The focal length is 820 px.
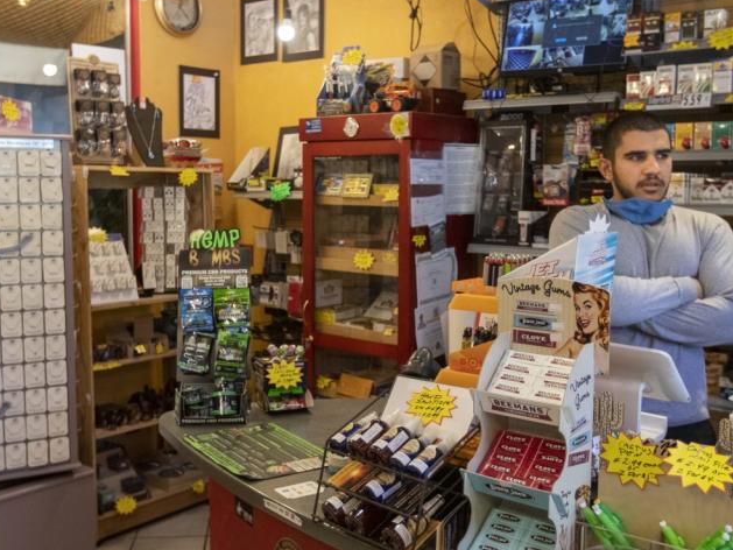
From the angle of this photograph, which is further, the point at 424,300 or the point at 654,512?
the point at 424,300

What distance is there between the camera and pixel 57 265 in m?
3.89

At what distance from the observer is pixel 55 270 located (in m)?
3.88

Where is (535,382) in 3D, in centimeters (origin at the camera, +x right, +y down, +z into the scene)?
(32, 20, 152)

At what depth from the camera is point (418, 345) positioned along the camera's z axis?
4.35 meters

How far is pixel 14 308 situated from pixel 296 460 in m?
2.05

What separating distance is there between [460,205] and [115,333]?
211 centimetres

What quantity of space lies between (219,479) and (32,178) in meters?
2.09

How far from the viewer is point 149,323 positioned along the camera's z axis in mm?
4790

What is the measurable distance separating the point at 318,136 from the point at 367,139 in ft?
1.18

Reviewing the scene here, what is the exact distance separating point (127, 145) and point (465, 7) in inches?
82.0

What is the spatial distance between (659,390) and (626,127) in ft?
3.92

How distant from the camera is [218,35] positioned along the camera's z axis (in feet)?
19.3

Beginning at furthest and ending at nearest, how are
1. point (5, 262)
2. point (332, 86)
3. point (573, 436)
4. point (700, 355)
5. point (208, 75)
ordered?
point (208, 75), point (332, 86), point (5, 262), point (700, 355), point (573, 436)

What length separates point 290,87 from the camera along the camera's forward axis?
5710 mm

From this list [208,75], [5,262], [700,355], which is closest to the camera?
[700,355]

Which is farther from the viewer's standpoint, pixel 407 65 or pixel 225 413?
pixel 407 65

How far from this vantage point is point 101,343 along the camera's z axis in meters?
4.87

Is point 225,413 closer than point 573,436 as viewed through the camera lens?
No

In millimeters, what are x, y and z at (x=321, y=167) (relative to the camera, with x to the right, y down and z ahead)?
(-261, -626, 4761)

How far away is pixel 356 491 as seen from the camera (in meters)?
1.79

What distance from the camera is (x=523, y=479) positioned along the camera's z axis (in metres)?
1.49

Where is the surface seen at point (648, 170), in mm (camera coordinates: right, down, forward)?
(931, -344, 2639)
